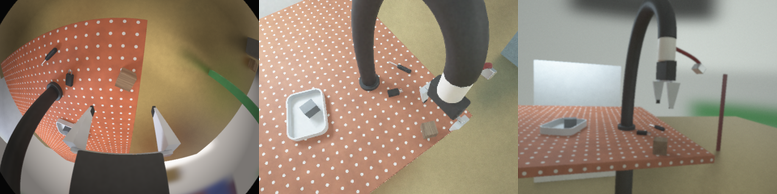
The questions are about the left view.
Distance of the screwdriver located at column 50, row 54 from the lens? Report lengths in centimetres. 22.1 cm.
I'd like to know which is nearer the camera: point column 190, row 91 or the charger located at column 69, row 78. The charger located at column 69, row 78.
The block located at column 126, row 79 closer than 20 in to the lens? Yes.
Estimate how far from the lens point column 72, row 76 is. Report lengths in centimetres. 27.9 cm.
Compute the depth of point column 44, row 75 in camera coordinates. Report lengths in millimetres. 279 mm.
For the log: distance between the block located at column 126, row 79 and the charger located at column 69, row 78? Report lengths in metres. 0.206 m.
